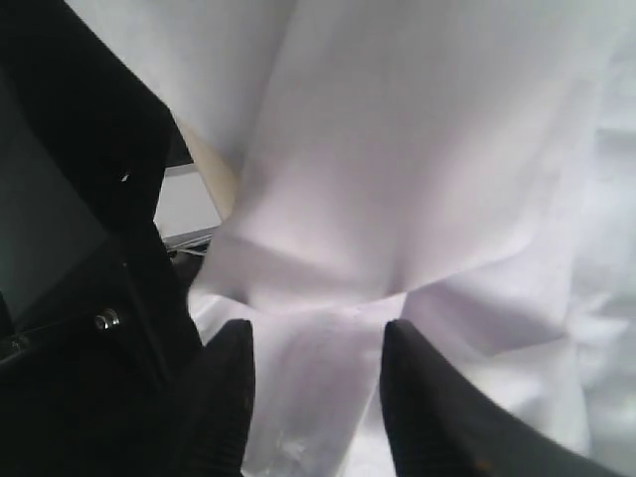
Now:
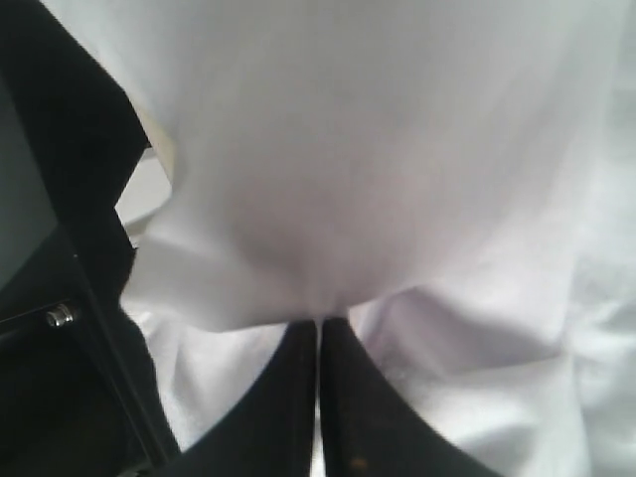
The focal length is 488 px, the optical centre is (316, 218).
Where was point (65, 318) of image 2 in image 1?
[112, 321]
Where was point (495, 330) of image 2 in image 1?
[508, 319]
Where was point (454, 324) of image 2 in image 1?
[475, 315]
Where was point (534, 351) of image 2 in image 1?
[543, 334]
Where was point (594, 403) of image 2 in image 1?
[589, 381]
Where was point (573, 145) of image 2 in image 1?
[570, 171]
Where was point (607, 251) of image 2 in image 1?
[597, 255]
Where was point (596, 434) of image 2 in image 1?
[590, 405]
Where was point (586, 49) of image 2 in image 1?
[580, 99]
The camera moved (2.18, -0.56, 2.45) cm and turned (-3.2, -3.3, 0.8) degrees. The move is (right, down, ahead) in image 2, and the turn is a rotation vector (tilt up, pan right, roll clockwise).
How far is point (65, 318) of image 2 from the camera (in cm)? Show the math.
In image 1: (112, 321)
Lens distortion: small
Corrected for the turn = (112, 321) rotated by (3.2, 3.3, -0.8) degrees = (147, 293)
Shift in x = 147 − 65 = 82 px
Pixels from centre = 147 − 316 = -169 px
Depth = (focal length × move right − pixels from centre × move ahead) / shift = (488 × 2.18 − (-169) × 2.45) / 82 = (1063.84 − (-414.05)) / 82 = 1477.89 / 82 = 18.0 cm
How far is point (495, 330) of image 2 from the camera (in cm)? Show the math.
In image 1: (508, 319)
Lens distortion: small
Corrected for the turn = (508, 319) rotated by (3.2, 3.3, -0.8) degrees = (540, 290)
Shift in x = 540 − 495 = 45 px
Pixels from centre = 540 − 316 = 224 px
Depth = (focal length × move right − pixels from centre × move ahead) / shift = (488 × 2.18 − 224 × 2.45) / 45 = (1063.84 − 548.8) / 45 = 515.04 / 45 = 11.4 cm
